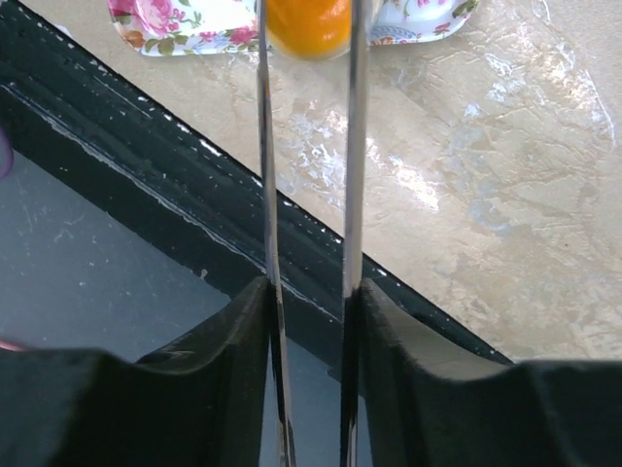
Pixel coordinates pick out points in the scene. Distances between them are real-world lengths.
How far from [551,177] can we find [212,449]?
0.246 meters

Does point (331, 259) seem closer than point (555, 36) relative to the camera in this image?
No

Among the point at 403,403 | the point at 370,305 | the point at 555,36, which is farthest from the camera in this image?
the point at 555,36

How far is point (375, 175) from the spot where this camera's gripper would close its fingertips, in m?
0.133

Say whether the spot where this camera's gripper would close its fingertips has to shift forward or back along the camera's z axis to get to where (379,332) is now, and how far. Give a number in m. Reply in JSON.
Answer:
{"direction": "back", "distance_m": 0.056}

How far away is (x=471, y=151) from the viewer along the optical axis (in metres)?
0.239

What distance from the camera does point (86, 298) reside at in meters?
0.382

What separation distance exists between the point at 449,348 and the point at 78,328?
1.449 feet

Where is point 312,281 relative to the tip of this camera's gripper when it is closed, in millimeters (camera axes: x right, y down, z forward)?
(-4, 16, 162)

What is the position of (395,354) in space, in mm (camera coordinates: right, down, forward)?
(15, 23, 76)

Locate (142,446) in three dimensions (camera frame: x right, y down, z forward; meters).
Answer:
(-0.021, 0.025, 0.046)

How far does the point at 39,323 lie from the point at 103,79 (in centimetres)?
29.8

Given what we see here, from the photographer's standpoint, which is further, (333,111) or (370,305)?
(333,111)

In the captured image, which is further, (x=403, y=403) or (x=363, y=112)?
(x=363, y=112)

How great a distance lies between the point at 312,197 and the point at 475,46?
0.139m

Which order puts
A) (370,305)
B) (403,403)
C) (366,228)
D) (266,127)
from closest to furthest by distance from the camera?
(403,403) → (370,305) → (266,127) → (366,228)

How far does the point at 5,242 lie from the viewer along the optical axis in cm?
36.8

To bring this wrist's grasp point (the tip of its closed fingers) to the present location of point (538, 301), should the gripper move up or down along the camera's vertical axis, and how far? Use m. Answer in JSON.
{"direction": "down", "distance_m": 0.028}

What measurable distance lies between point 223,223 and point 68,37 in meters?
0.164

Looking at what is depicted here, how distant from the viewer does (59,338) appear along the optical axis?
421mm

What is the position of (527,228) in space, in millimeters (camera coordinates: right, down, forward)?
(140, -8, 255)

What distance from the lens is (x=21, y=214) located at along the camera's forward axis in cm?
34.5

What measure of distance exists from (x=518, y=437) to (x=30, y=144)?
0.378 m

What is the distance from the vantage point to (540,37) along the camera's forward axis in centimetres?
20.1

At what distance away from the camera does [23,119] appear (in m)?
0.293

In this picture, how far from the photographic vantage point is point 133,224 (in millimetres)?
320

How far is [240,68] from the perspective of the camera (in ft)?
0.804
